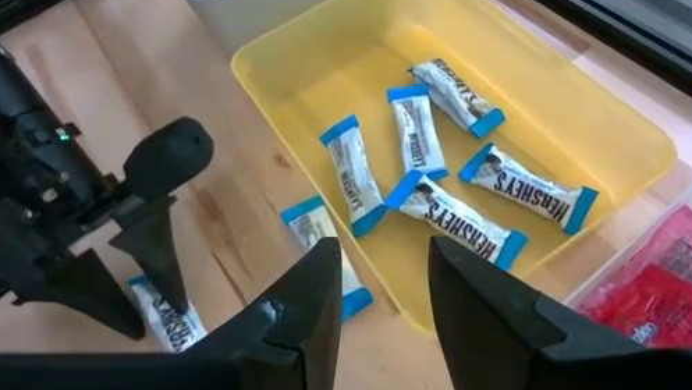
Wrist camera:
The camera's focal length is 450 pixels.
> depth from camera for the yellow bin at 604,145
Answer in mm. A rough figure will do. Don't use digits.
three hundred seven millimetres
> From where this photo was taken, how far away is point 579,45 in mm? A rough figure will do. Don't use digits.
three hundred seventy-three millimetres
> Give me the depth of point 600,180. Answer in mm. A rough figure will do. Don't use digits.
three hundred sixteen millimetres
> Estimate the distance between the camera and point 478,385. Answer in mm. A rough figure will do. Don't use digits.
seventy-nine millimetres
> depth check: point 568,330 vs point 4,333, which is farther
point 4,333
> So how far away from us is point 14,233 in this picture in mm? A rough figure will do. Don't use digits.
two hundred thirty-six millimetres
